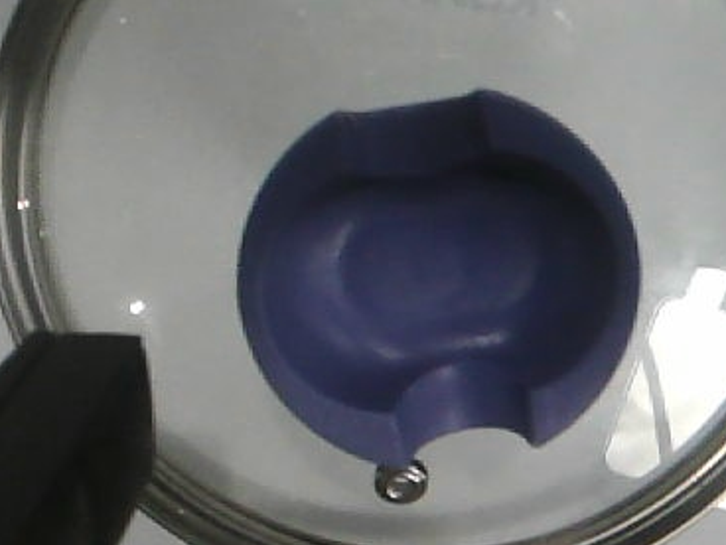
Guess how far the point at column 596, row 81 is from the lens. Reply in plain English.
In this image, the depth of the point at column 596, row 81 is roughly 0.194 metres.
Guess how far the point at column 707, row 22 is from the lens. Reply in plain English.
In this image, the depth of the point at column 707, row 22 is roughly 0.189 metres.
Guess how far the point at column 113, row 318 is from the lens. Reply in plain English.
In this image, the depth of the point at column 113, row 318 is roughly 0.214 metres.
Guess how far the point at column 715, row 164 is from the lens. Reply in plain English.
In this image, the depth of the point at column 715, row 164 is roughly 0.197 metres.
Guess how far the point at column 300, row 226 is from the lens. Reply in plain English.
In this image, the depth of the point at column 300, row 226 is roughly 0.147 metres.
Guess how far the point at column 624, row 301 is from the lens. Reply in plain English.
In this image, the depth of the point at column 624, row 301 is roughly 0.147 metres.
